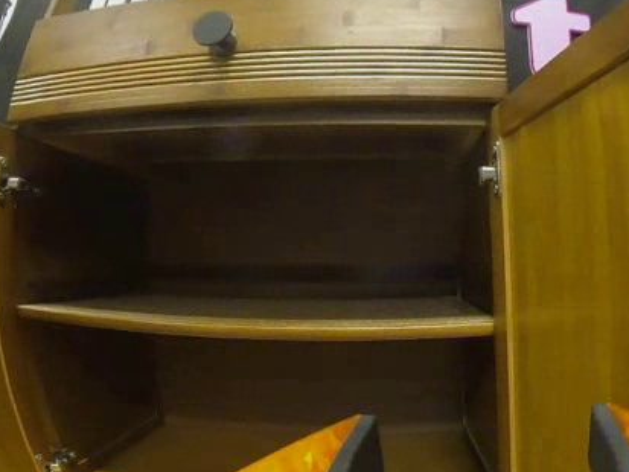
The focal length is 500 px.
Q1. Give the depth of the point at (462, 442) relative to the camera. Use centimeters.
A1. 74.7 cm or so.

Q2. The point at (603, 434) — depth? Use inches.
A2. Estimated at 4.4 in.

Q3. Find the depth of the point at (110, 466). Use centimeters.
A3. Depth: 69.1 cm.

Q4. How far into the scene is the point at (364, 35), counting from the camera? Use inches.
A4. Depth: 17.7 in.

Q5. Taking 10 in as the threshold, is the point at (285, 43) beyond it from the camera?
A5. yes

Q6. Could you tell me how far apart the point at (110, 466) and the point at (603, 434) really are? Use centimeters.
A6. 82.2 cm or so.

